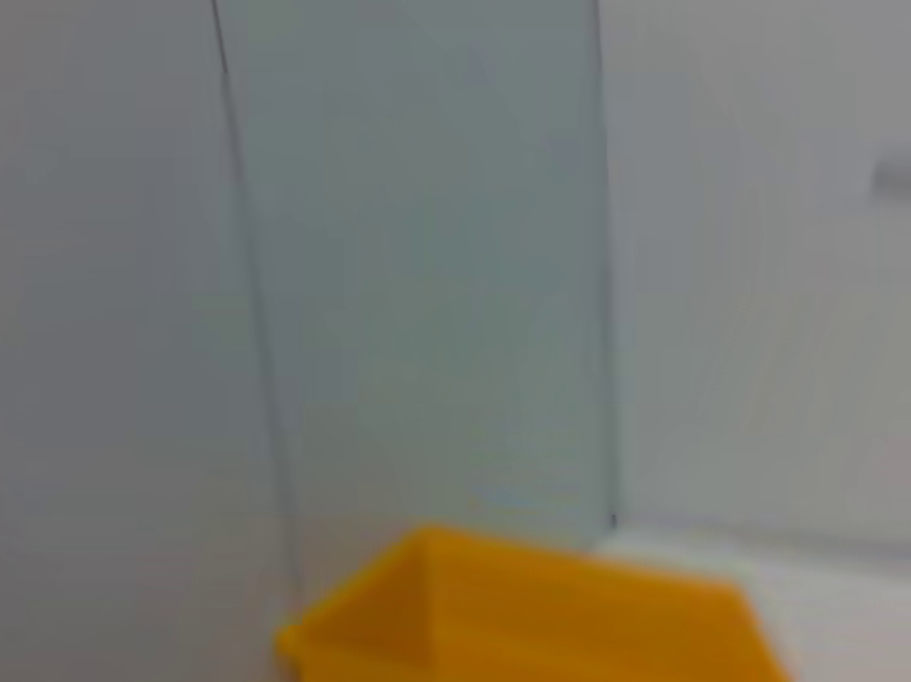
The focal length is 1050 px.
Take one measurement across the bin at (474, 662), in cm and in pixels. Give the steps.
True span ≈ 23.5 cm
Edges: (293, 659), (775, 659)
Span in pixels = 775 - 293 = 482 px
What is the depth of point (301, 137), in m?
0.51
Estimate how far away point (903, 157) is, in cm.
69.0
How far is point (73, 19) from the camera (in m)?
0.40
